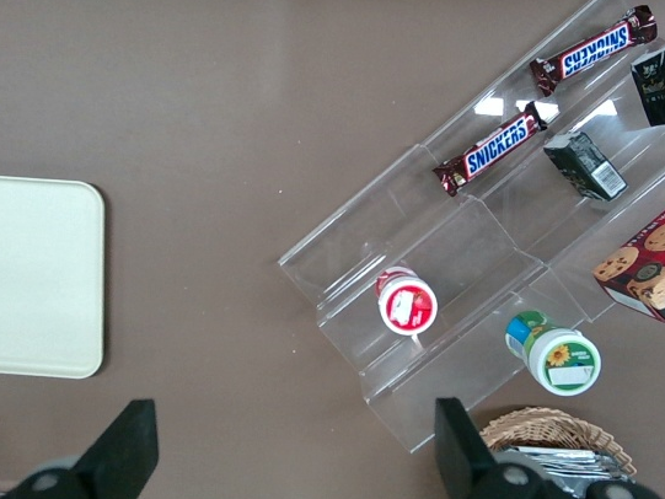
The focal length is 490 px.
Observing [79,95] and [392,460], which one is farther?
[392,460]

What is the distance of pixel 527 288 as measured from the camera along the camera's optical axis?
1.580ft

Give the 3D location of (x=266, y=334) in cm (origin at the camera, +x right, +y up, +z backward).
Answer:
(-8.5, -11.0, -63.0)

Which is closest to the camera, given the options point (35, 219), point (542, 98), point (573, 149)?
point (573, 149)

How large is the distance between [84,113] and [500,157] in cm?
49.7

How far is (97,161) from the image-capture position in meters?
0.606

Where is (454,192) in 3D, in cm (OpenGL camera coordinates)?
(13.5, 6.4, -54.0)

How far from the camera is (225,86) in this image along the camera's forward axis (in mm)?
586

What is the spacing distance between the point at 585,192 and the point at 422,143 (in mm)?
189

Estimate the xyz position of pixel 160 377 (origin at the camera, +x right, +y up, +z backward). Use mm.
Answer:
(-226, -168, -646)

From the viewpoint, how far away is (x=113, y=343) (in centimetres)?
64.1

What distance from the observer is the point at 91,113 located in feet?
1.960

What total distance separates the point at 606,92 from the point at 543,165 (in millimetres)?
104

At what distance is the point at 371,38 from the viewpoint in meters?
0.573

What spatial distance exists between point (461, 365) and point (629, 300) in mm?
176

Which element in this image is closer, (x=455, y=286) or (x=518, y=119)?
(x=518, y=119)

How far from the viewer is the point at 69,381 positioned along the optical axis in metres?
0.653

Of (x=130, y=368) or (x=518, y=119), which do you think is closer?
(x=518, y=119)

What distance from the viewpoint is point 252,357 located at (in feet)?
2.085

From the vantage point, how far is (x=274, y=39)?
0.576 meters

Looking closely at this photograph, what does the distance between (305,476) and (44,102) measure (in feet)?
1.911

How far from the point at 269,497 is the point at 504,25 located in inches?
26.35

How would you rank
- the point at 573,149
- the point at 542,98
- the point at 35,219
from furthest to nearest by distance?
1. the point at 35,219
2. the point at 542,98
3. the point at 573,149
